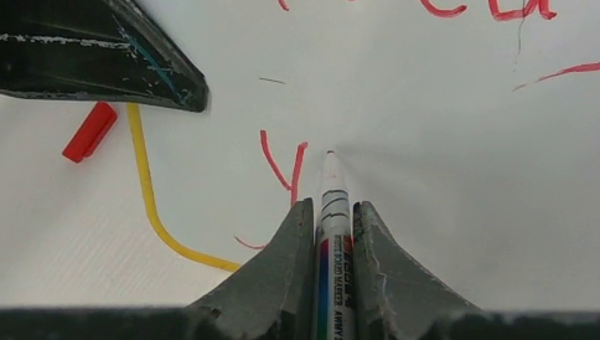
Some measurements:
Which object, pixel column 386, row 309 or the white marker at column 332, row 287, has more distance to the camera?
white marker at column 332, row 287
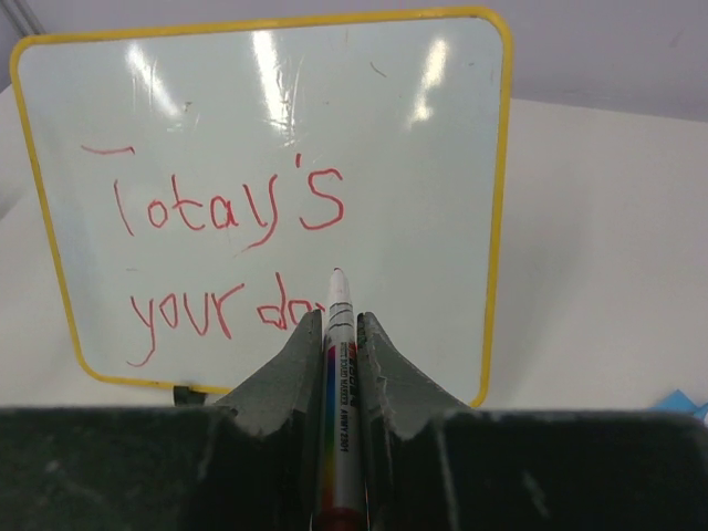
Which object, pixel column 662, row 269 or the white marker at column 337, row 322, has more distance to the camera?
pixel column 662, row 269
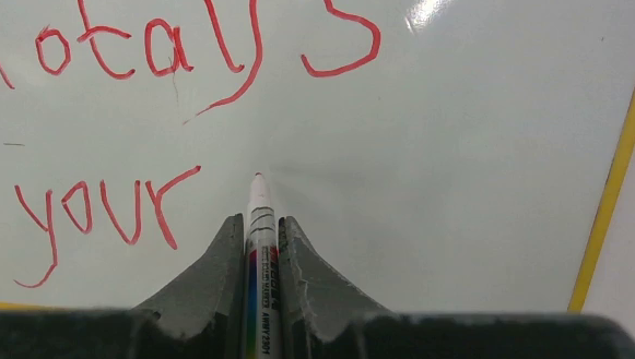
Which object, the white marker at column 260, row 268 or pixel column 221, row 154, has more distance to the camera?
pixel column 221, row 154
